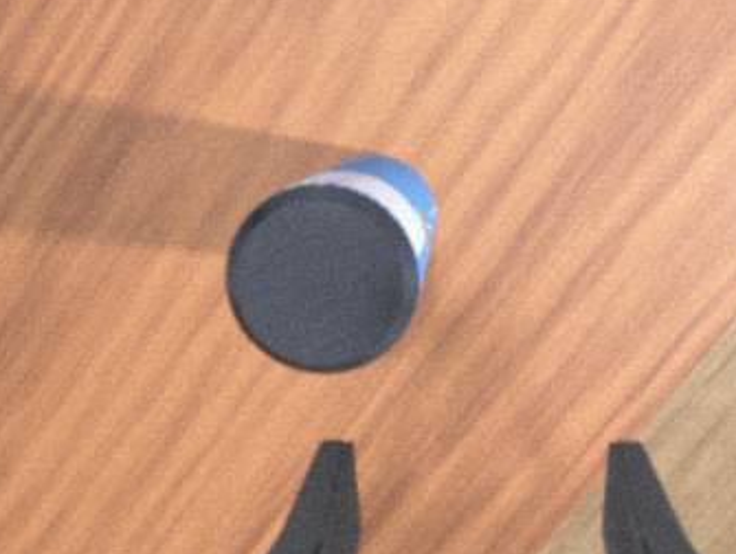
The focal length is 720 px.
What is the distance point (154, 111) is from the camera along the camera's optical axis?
1.071 ft

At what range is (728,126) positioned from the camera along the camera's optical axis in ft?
0.97

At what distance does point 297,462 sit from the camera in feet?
1.17

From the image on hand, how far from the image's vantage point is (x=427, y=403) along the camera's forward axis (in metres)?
0.34

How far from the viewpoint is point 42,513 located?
0.38 metres

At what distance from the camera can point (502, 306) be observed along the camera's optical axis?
326 mm

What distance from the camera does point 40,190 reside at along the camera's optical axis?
0.34m

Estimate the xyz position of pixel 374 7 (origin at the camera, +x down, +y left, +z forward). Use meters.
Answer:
(-0.116, -0.003, 0.303)

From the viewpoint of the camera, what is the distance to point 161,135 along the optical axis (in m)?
0.33
